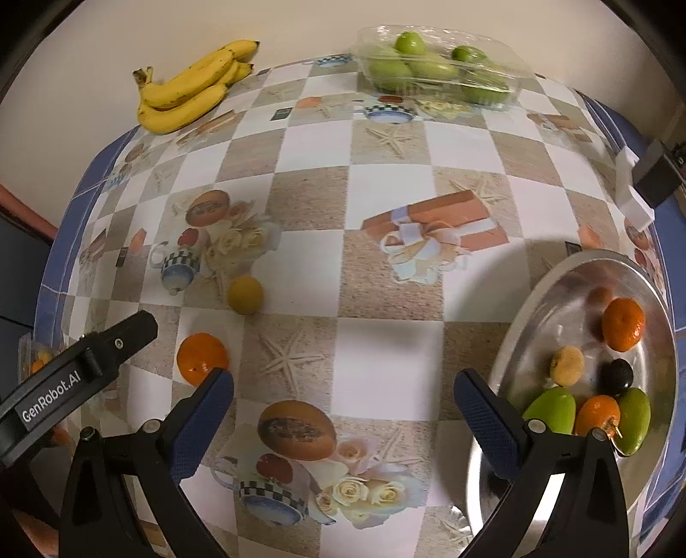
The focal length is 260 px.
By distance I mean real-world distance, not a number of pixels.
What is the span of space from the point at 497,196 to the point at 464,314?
0.10 metres

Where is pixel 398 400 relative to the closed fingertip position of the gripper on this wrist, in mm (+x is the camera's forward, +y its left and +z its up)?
(18, -33, -27)

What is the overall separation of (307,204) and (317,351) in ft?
0.36

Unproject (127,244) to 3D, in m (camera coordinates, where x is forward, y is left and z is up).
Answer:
(0.230, 0.254, 0.061)

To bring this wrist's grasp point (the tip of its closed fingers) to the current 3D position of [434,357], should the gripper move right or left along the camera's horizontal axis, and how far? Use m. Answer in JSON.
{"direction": "right", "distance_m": 0.055}

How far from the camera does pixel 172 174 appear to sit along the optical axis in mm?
243

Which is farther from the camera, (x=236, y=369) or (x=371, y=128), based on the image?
(x=371, y=128)

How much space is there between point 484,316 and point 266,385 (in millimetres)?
149

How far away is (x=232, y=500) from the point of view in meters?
0.14

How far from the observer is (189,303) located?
0.19 meters

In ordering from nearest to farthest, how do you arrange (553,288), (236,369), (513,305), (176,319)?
(553,288) < (513,305) < (236,369) < (176,319)

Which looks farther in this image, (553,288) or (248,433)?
(248,433)

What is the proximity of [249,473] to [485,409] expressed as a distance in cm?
15.8

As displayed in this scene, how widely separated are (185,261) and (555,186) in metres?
0.34

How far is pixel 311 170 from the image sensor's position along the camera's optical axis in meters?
0.20

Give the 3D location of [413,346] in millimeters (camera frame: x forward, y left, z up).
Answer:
(154, -44, -31)

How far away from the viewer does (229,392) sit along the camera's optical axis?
0.328 feet

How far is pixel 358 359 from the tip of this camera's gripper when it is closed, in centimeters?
3.0

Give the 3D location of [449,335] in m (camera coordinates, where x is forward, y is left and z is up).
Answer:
(0.152, -0.067, -0.024)

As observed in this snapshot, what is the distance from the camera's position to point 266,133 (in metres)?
0.23

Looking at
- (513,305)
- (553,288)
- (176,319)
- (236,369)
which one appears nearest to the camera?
(553,288)

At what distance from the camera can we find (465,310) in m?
0.15

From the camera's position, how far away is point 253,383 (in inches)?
6.48

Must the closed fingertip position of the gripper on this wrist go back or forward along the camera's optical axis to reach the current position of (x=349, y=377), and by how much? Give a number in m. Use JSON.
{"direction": "forward", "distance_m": 0.027}

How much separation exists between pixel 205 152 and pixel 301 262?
200 mm

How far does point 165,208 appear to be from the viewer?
0.748 feet
